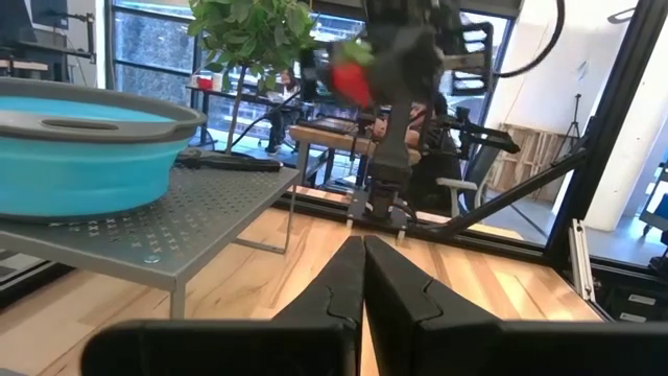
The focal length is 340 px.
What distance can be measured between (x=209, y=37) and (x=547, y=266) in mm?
749

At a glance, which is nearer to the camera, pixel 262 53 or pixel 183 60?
pixel 262 53

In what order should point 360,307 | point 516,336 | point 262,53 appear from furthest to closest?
point 262,53 → point 360,307 → point 516,336

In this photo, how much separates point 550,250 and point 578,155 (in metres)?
0.19

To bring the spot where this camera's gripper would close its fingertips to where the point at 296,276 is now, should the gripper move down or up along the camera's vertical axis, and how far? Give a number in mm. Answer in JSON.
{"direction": "down", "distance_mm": 102}

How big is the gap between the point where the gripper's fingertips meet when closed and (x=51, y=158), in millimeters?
204

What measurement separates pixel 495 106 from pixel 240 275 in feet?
13.32

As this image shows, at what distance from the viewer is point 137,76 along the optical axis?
176.46 inches

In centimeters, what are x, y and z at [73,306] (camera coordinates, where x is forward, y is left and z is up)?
(35.0, 27.4, -12.0)

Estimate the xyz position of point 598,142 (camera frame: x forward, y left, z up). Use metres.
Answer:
(0.592, -0.464, 0.086)

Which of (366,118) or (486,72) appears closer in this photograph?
(486,72)

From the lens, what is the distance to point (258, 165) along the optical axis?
1.524ft

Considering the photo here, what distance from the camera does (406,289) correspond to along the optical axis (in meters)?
0.07

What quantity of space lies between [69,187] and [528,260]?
730 millimetres

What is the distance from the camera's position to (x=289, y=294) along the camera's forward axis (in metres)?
0.44

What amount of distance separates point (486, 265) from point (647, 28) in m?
0.47

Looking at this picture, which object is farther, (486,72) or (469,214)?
(469,214)

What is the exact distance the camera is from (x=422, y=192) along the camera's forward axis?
6.957ft

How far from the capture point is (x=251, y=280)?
0.45 m

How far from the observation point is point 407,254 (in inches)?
24.11

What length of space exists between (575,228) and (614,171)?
372.4 cm

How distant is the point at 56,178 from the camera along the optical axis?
21.1cm

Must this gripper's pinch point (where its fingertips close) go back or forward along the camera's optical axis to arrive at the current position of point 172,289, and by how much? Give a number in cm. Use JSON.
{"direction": "forward", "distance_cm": 9.7}

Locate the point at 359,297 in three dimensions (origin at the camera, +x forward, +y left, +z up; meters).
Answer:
(0.065, -0.005, -0.020)

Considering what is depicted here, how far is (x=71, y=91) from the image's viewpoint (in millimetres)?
332

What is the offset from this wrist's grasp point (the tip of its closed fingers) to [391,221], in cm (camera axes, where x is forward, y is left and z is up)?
(57.6, -10.3, -4.3)

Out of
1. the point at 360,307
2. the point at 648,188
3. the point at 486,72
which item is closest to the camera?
the point at 360,307
